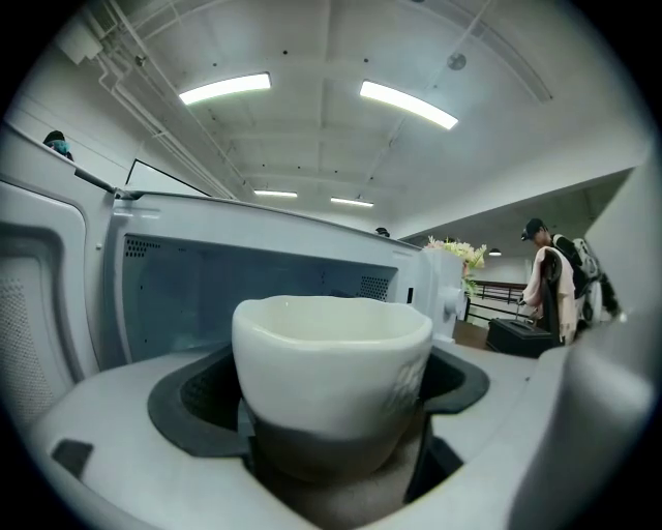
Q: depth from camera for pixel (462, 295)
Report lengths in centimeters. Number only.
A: 19.4
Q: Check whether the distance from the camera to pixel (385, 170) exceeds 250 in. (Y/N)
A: N.
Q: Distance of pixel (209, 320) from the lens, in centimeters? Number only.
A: 27.8
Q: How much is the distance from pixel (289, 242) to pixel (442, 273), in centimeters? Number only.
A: 20.2
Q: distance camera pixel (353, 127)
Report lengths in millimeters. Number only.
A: 2553
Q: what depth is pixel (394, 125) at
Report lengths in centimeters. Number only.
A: 231.0
